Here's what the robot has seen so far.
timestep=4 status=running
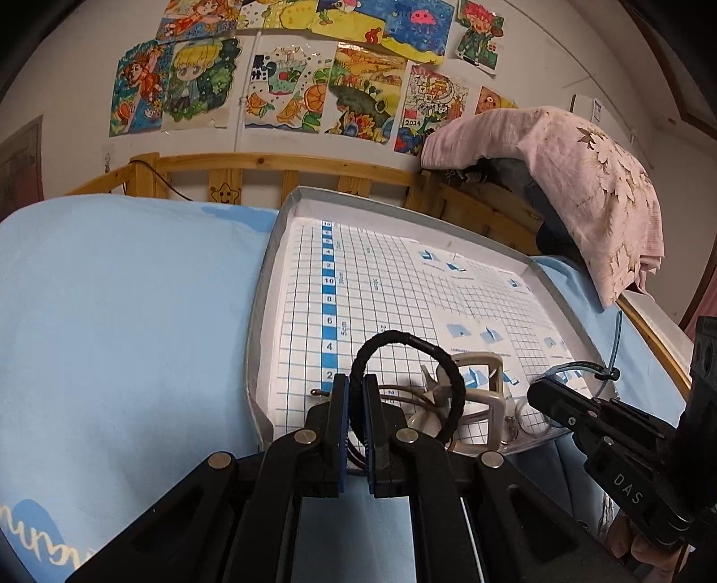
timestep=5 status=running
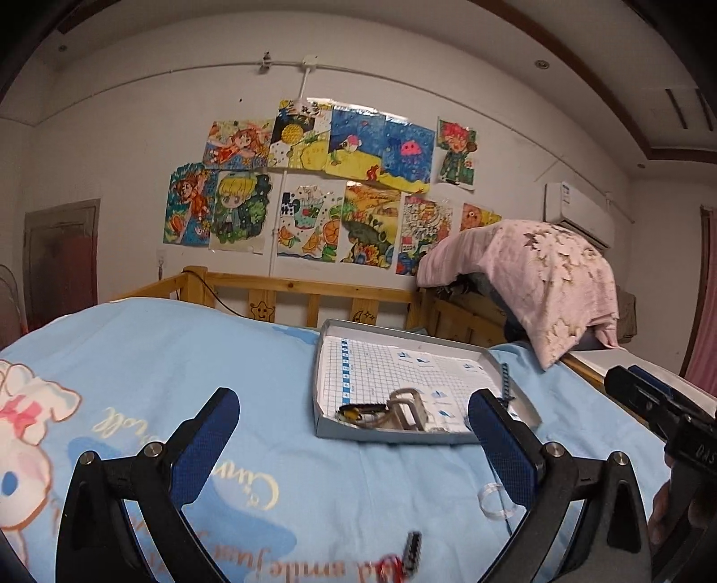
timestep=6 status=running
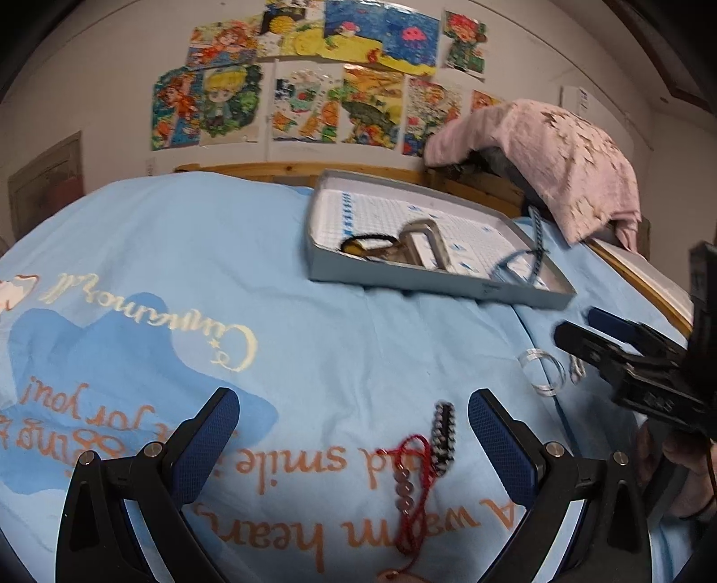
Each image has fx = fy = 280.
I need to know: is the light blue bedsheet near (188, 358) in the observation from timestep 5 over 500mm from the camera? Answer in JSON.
{"estimate": false}
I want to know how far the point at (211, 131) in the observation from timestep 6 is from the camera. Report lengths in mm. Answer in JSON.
{"estimate_mm": 830}
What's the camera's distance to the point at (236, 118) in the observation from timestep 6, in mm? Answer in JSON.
{"estimate_mm": 826}
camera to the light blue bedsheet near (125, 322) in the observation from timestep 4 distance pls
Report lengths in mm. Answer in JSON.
{"estimate_mm": 120}
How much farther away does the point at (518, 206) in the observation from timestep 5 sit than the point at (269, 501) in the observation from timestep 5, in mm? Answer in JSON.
{"estimate_mm": 1096}
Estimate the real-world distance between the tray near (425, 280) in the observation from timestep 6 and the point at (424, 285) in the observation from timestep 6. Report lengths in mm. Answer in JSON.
{"estimate_mm": 7}
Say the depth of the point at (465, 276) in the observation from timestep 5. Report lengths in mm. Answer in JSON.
{"estimate_mm": 951}
